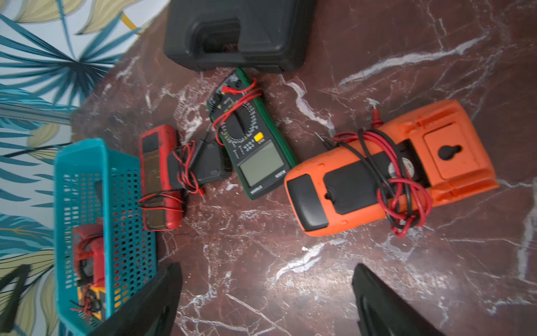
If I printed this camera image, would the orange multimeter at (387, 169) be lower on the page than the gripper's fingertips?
No.
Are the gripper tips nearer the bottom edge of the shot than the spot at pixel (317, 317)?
No.
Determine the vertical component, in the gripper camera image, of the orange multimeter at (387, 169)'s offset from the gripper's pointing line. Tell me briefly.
A correction of 0.7 centimetres up.
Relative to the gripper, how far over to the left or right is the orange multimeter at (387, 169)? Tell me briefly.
11.3 centimetres right, roughly.
